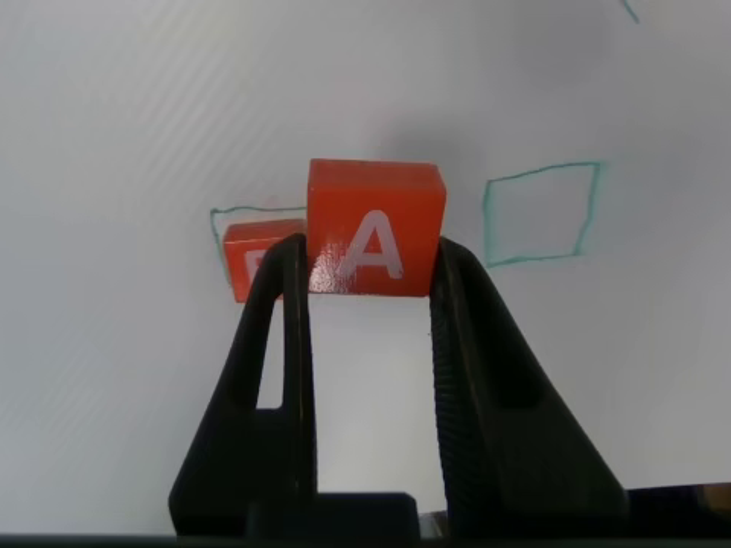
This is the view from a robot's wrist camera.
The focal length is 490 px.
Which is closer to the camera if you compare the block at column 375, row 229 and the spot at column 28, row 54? the block at column 375, row 229
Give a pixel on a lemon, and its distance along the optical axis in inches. The camera can't see the lemon from here.
